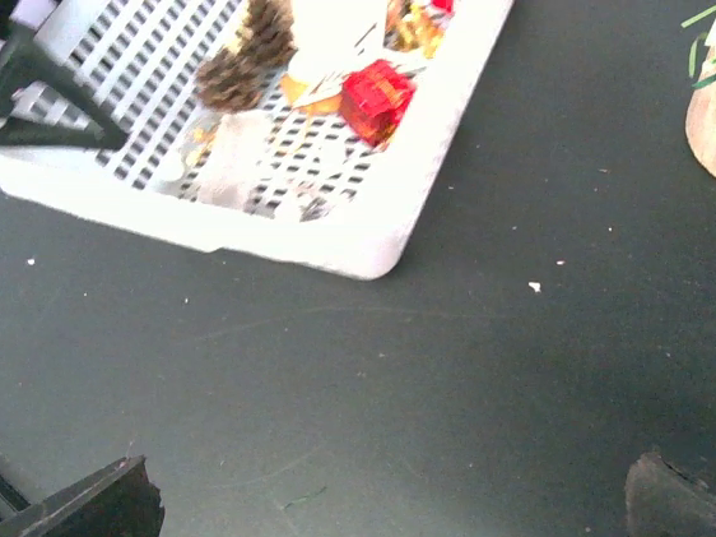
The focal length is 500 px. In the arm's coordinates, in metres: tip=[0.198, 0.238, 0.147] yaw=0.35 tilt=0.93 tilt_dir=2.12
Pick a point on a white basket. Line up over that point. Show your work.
White basket: at (136, 50)
Spot straight below the gripper: (477, 520)
Offset right in the picture: about -0.202 m
Offset up in the picture: about 0.298 m
Picture right, in the arm's axes = (cos(yaw), sin(yaw)) = (cos(0.35), sin(0.35)) = (0.939, 0.343)
Picture up, in the arm's axes = (-sin(yaw), cos(yaw)) = (-0.343, 0.939)
Move = offset right * picture right + offset up * picture up = -0.202 * (0.939, 0.343) + 0.298 * (-0.343, 0.939) = (-0.292, 0.211) m
Goal = tip + move = (0.198, 0.238) + (-0.292, 0.211) = (-0.094, 0.449) m
Length of the move = sqrt((-0.292)^2 + 0.211^2) = 0.360 m
Lined up before the move (within 0.02 m)? 0.360 >= 0.02, so no
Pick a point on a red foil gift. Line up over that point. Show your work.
Red foil gift: at (377, 95)
Spot straight below the gripper: (477, 520)
Offset right in the picture: about -0.037 m
Offset up in the picture: about 0.235 m
Picture right, in the arm's axes = (cos(yaw), sin(yaw)) = (cos(0.35), sin(0.35)) = (0.939, 0.343)
Picture up, in the arm's axes = (-sin(yaw), cos(yaw)) = (-0.343, 0.939)
Move = offset right * picture right + offset up * picture up = -0.037 * (0.939, 0.343) + 0.235 * (-0.343, 0.939) = (-0.115, 0.208) m
Goal = tip + move = (0.198, 0.238) + (-0.115, 0.208) = (0.083, 0.446) m
Length of the move = sqrt((-0.115)^2 + 0.208^2) = 0.238 m
Lined up before the move (within 0.02 m)? 0.238 >= 0.02, so no
